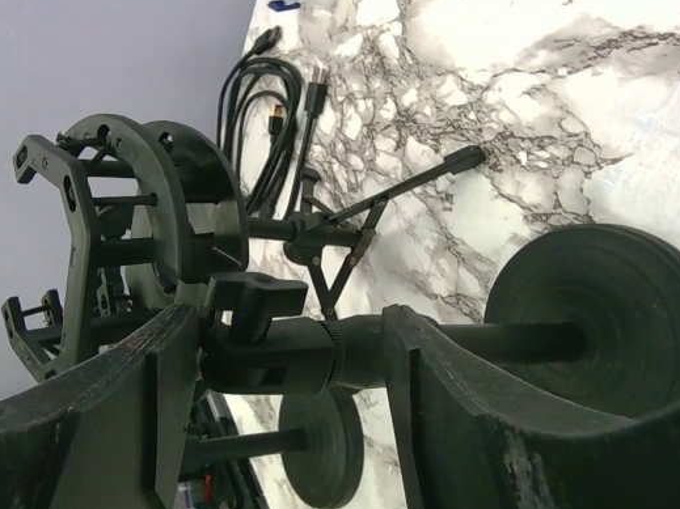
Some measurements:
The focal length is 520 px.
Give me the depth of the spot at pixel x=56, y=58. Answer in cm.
It's 58.6cm away.
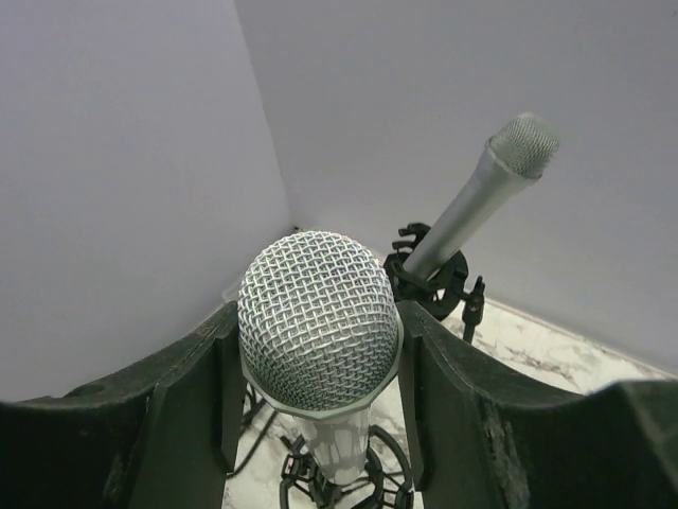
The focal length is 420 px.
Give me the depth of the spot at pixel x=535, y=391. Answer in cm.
It's 6.8cm away.
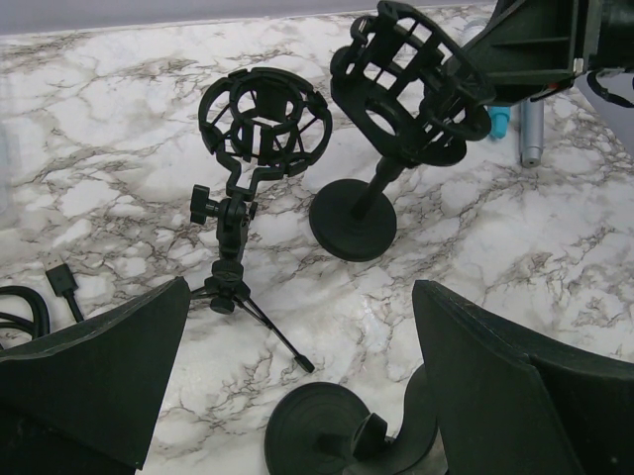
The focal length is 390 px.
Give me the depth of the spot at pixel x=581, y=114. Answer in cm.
It's 69.3cm away.
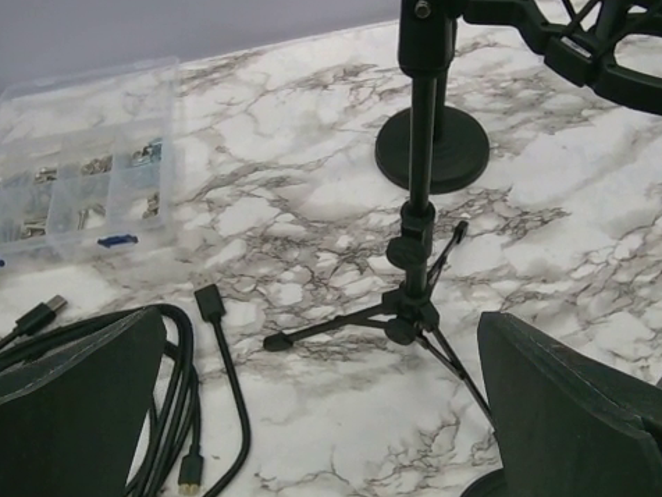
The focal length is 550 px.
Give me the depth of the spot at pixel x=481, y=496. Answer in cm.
It's 34.5cm away.
